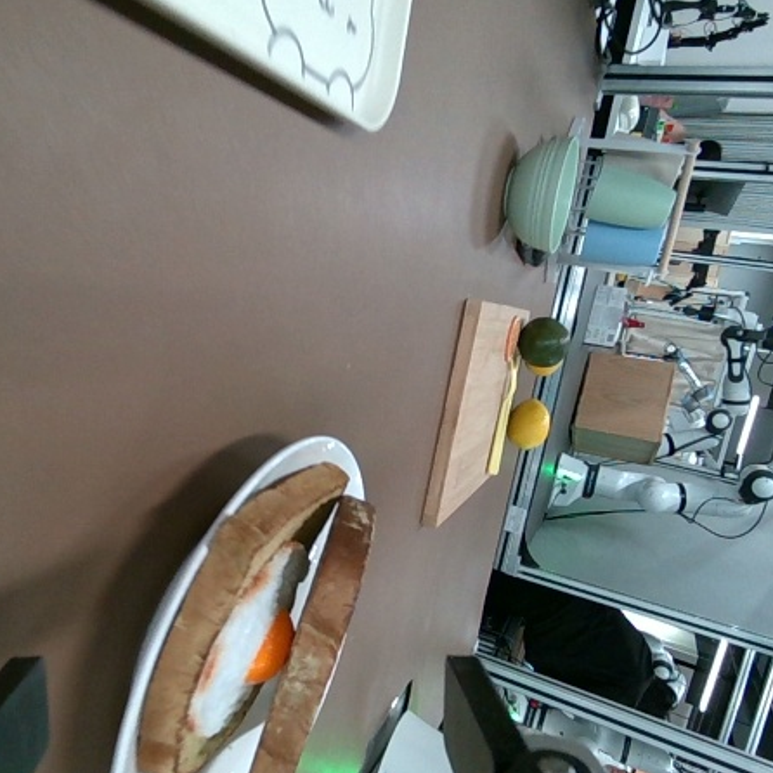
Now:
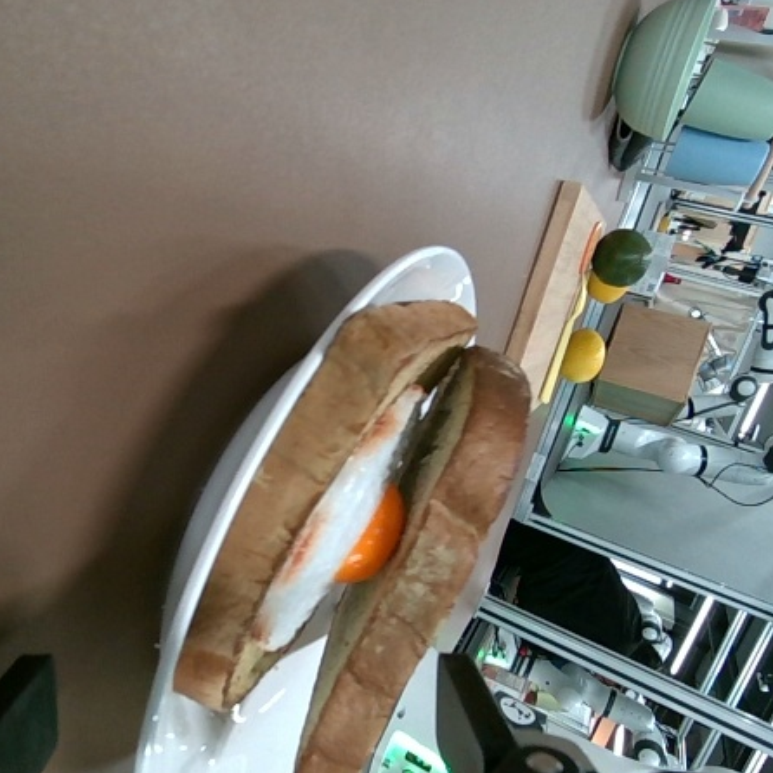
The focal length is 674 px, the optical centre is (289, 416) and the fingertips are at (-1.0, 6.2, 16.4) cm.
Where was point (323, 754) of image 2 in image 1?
out of view
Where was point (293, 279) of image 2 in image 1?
[206, 471]
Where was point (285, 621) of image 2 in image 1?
[211, 716]
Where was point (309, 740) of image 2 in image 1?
out of view
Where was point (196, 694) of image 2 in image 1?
out of view
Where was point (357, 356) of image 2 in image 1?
[227, 547]
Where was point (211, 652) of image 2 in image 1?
[162, 742]
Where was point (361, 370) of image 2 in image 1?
[230, 556]
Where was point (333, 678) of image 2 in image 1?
[255, 754]
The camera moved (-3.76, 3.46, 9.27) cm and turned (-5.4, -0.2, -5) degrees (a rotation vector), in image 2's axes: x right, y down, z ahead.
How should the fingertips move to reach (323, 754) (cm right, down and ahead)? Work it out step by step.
In image 1: out of view, so can't triangulate
Depth ≈ 19.5 cm
Right of the camera = (x − centre x) × depth / focal length = (323 − 289) × 19.5 / 674 = 1.0 cm
Down from the camera = (y − centre y) × depth / focal length = (754 − 416) × 19.5 / 674 = 9.8 cm
From the fingertips = (right, down, depth) − fingertips = (1.0, 9.8, 19.5) − (-1.0, 6.2, 16.4) = (2.0, 3.6, 3.1) cm
Would the fingertips close on that exact spot? no
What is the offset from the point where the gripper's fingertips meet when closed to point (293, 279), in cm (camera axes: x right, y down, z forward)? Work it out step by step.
In image 1: (206, 471)
Lens distortion: small
With the camera's turn undone = (206, 471) rotated by (5.4, 0.2, 5) degrees = (207, 400)
Disparity in y = 400 − 279 = 121 px
Pixels from centre = 400 − 416 = -16 px
Depth = (focal length × move down − pixels from centre × move ahead) / disparity = (674 × 3.46 − (-16) × 9.27) / 121 = (2332.04 − (-148.32)) / 121 = 2480.36 / 121 = 20.5 cm
Right of the camera = (x − centre x) × depth / focal length = (293 − 289) × 20.5 / 674 = 0.1 cm
Down from the camera = (y − centre y) × depth / focal length = (279 − 416) × 20.5 / 674 = -4.2 cm
From the fingertips = (right, down, depth) − fingertips = (0.1, -4.2, 20.5) − (-1.0, 6.2, 16.4) = (1.1, -10.4, 4.1) cm
Would the fingertips close on that exact spot? no
